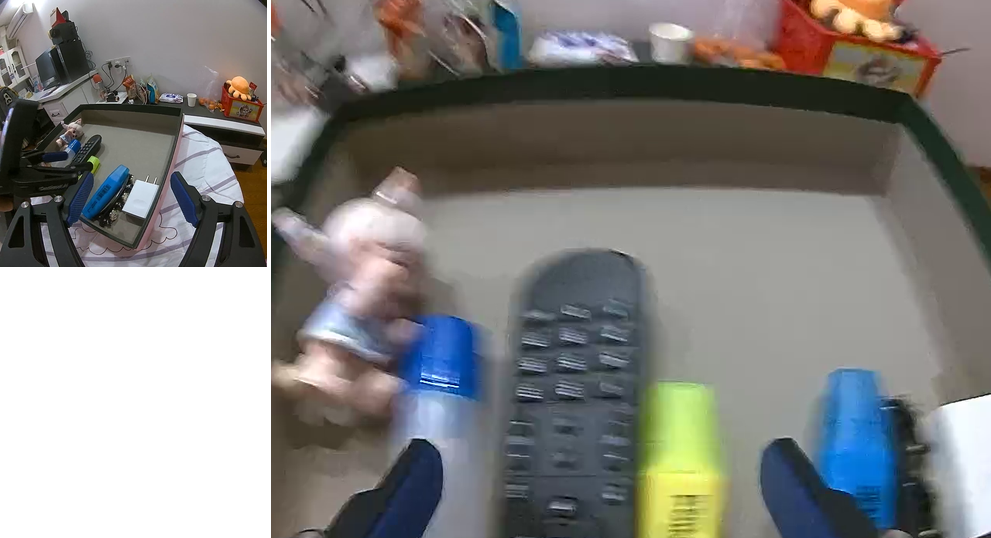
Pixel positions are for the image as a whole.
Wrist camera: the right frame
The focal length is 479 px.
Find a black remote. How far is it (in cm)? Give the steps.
Location: (570, 465)
Endpoints: (501, 482), (639, 488)
Span in pixels = √((639 - 501)² + (488 - 482)²) = 138 px
Actual span ≈ 3.9 cm
Distance from the camera = focal length · actual span / span in pixels = 479 · 3.9 / 138 = 13.5 cm
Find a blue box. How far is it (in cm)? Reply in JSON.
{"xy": [857, 450], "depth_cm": 12.9}
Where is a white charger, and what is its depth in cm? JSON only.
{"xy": [985, 465], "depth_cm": 11.7}
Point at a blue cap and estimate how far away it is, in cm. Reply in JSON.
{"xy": [443, 359], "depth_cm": 14.0}
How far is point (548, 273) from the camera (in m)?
0.163
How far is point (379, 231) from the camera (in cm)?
14.0
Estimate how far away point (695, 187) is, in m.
0.212
